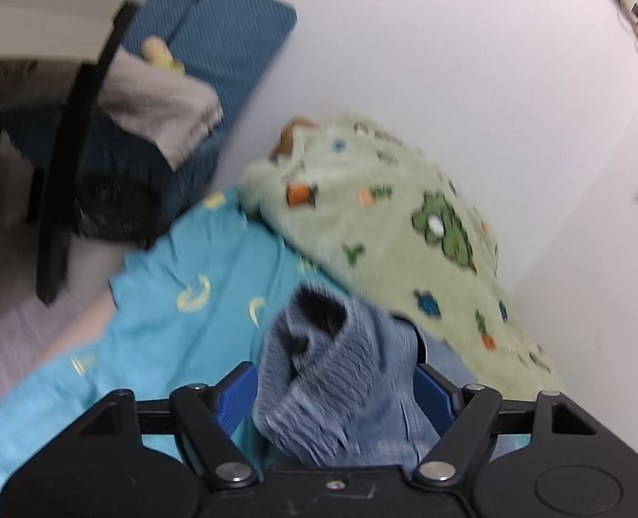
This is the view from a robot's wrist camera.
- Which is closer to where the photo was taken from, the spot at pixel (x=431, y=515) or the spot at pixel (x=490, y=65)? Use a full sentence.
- Out of the spot at pixel (x=431, y=515) and the spot at pixel (x=490, y=65), closest to the camera is the spot at pixel (x=431, y=515).
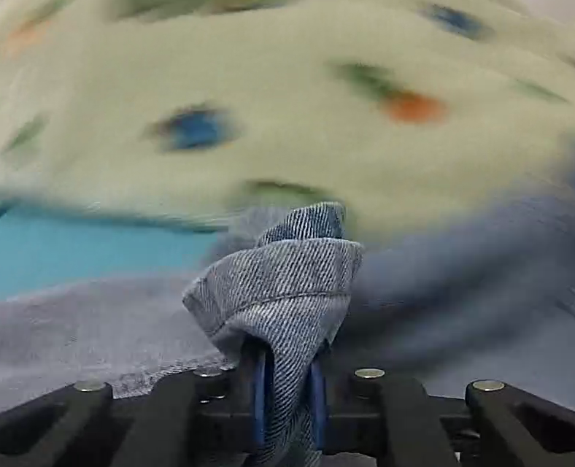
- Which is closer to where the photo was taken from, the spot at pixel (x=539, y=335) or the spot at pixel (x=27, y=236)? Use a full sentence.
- Out of the spot at pixel (x=539, y=335) and the spot at pixel (x=27, y=236), closest to the camera is the spot at pixel (x=539, y=335).
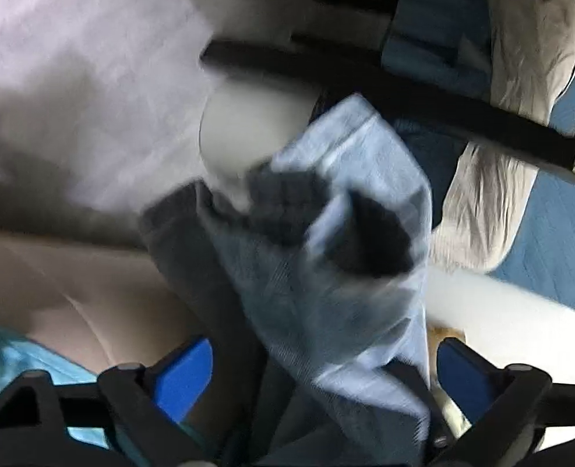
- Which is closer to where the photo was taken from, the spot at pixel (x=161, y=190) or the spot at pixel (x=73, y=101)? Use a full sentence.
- Out of the spot at pixel (x=161, y=190) and the spot at pixel (x=73, y=101), closest to the camera is the spot at pixel (x=73, y=101).
